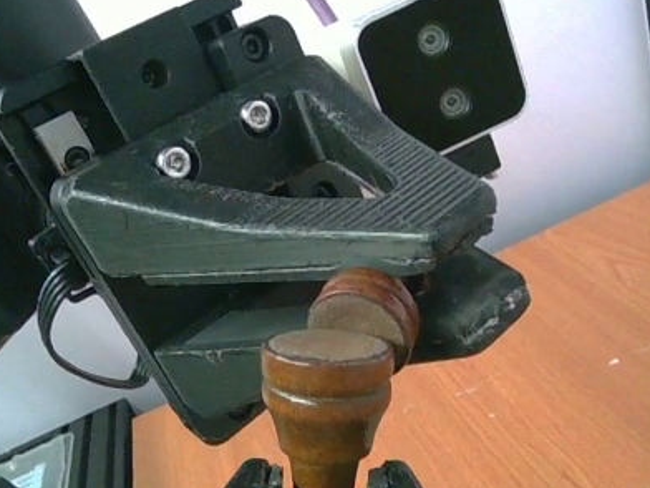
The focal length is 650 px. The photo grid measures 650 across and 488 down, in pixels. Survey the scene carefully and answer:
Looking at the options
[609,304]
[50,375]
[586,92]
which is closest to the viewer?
[609,304]

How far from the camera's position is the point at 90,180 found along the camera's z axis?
0.411ft

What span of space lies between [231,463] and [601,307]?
0.357 metres

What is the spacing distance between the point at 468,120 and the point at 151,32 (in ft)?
0.294

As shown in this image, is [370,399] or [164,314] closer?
[370,399]

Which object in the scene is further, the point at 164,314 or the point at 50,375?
the point at 50,375

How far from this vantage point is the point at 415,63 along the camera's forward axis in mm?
177

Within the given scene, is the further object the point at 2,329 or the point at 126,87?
the point at 2,329

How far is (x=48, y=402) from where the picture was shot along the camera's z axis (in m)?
0.713

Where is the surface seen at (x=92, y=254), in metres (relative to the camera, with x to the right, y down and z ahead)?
(-0.048, 0.002, 0.132)

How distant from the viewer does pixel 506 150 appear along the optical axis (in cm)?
75.5

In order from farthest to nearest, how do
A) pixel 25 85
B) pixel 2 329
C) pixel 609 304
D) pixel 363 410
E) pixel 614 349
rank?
pixel 609 304, pixel 614 349, pixel 2 329, pixel 25 85, pixel 363 410

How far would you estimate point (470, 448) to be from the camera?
0.491 m

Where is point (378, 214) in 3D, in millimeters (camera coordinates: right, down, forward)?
(8, -4, 99)

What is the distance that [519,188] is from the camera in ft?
2.545

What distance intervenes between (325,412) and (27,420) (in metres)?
0.740

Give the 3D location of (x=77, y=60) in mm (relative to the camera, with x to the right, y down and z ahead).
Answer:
(-54, -40, 141)

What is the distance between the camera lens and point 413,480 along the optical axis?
0.079m

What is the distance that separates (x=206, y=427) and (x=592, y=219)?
64.4 cm

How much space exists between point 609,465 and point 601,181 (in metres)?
0.454

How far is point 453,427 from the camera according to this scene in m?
0.515

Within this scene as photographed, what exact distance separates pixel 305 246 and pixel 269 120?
4.8 cm

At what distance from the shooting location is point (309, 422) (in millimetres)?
79
